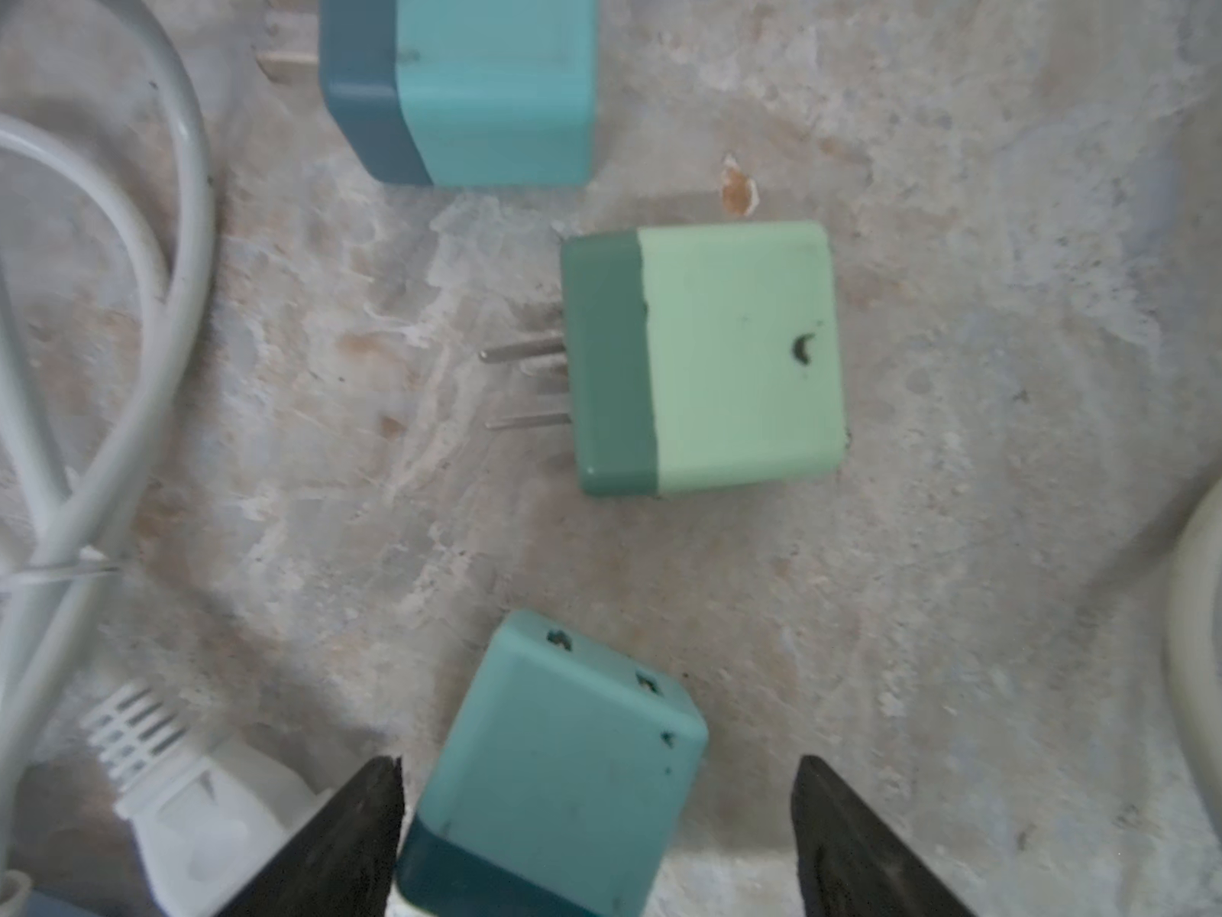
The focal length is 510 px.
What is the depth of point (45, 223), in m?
0.110
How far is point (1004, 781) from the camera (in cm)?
10.9
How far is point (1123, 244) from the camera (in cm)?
10.8
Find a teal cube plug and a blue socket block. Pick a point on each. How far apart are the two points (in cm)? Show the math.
Teal cube plug: at (541, 829), depth ≈ 8.5 cm
Blue socket block: at (454, 84), depth ≈ 8.3 cm
Difference in the image plane ≈ 11.4 cm
Depth difference = 8.5 − 8.3 = 0.2 cm
Total distance = √(difference in the image plane² + depth difference²) = √(11.4² + 0.2²) = 11.4 cm
